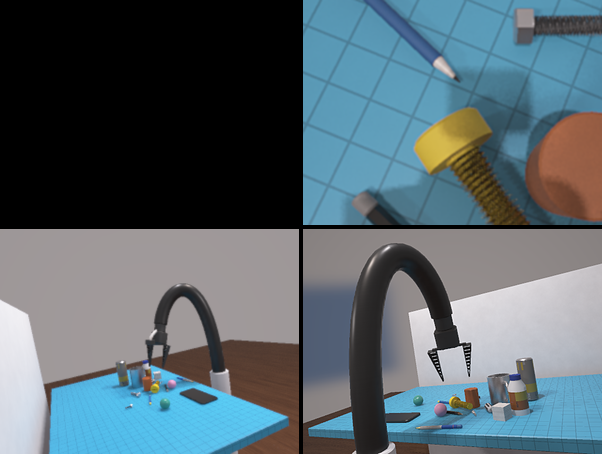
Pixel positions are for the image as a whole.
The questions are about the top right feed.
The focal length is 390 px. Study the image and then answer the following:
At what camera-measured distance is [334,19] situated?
9.42 inches

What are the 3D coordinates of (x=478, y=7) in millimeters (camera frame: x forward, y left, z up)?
(234, -15, 62)

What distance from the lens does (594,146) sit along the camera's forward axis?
0.15 meters

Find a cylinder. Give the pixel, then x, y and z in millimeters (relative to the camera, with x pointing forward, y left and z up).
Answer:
(587, 168), at (149, -54, -23)

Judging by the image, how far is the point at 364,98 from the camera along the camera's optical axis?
22.7 cm

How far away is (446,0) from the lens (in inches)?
9.31

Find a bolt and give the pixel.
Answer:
[496,204]

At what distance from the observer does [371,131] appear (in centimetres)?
22.2

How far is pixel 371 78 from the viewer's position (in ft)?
0.75

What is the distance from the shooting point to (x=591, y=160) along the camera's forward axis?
150 mm

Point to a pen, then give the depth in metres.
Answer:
(388, 14), 0.228 metres

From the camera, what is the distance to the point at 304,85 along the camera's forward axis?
23.2 centimetres
